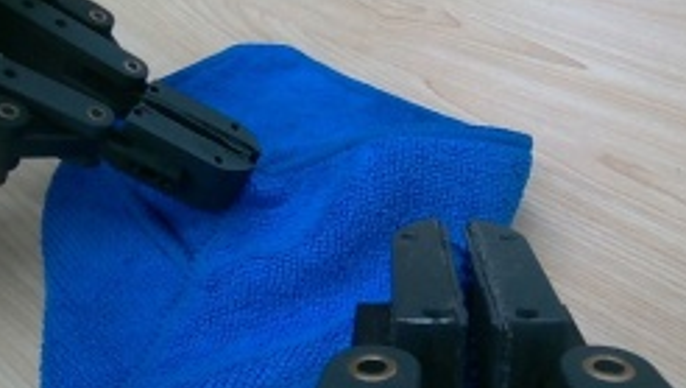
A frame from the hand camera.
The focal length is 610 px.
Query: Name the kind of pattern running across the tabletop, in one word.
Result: Woodgrain
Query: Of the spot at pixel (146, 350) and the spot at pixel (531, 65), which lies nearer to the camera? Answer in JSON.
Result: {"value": "spot at pixel (146, 350)"}
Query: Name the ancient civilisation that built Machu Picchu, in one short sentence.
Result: The Inca built Machu Picchu.
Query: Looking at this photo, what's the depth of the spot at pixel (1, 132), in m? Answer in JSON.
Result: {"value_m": 0.19}
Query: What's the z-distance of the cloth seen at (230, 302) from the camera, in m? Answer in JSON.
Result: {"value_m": 0.19}
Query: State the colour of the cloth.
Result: Bright blue
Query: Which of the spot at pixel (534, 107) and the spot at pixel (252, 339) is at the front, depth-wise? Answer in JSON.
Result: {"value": "spot at pixel (252, 339)"}
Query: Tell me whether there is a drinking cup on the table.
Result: No, there isn't.
